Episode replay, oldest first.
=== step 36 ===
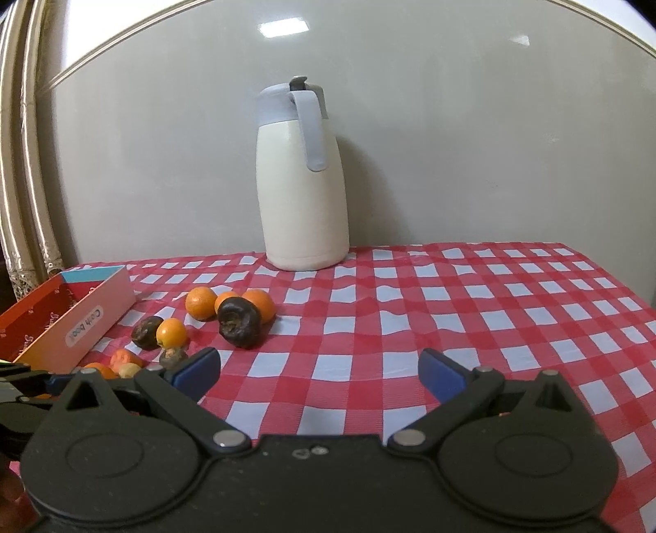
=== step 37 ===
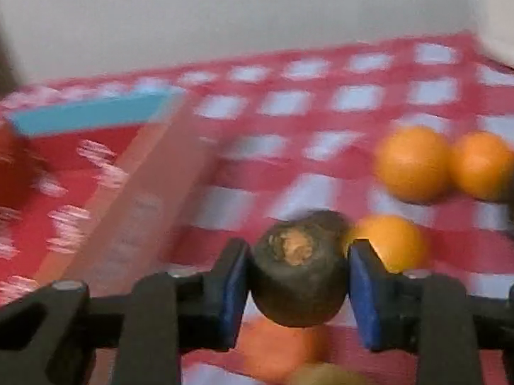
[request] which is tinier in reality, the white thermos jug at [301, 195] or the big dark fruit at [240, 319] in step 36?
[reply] The big dark fruit.
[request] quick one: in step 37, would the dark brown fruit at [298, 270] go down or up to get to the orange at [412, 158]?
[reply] Up.
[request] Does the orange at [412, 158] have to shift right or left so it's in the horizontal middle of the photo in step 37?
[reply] Left.
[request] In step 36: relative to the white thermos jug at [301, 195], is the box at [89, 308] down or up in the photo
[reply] Down.
